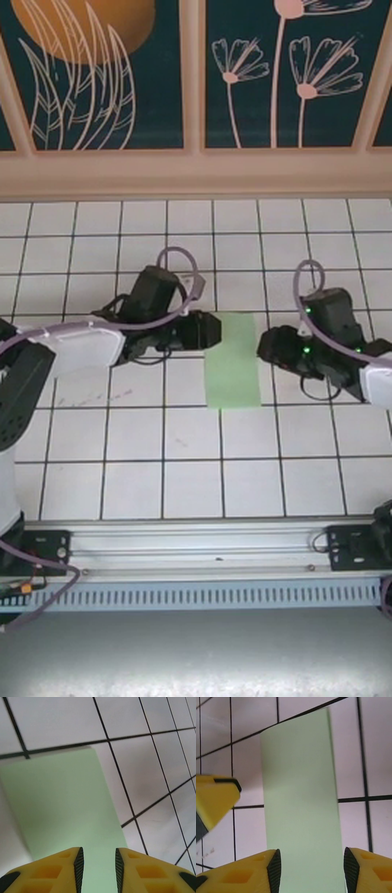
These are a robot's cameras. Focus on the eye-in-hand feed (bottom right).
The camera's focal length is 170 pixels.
- Work out how far left or right the paper at <300, 796> is from the claw. Reply in plain English.
- The left/right displacement of the paper at <300, 796> relative to the tool tip is 12 mm left.
- How far ahead of your fingertips is the paper at <300, 796>, counting only the way the gripper faces? Reply in plain English.
- The paper at <300, 796> lies ahead of the gripper tips, along the gripper axis, by 104 mm.
